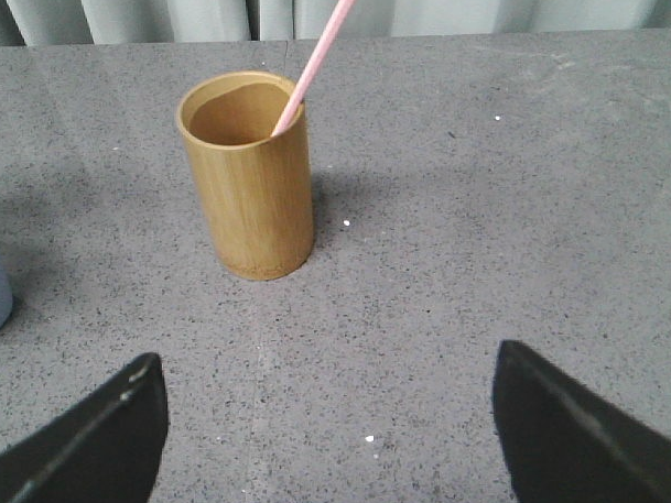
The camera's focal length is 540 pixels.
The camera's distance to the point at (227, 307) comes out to 39.5cm.
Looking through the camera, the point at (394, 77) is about 59.2cm away.
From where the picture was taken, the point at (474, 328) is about 38.3cm away.
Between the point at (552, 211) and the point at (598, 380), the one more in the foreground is the point at (598, 380).
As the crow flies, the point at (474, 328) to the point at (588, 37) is 44.4cm.
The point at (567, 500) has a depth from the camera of 8.7cm.
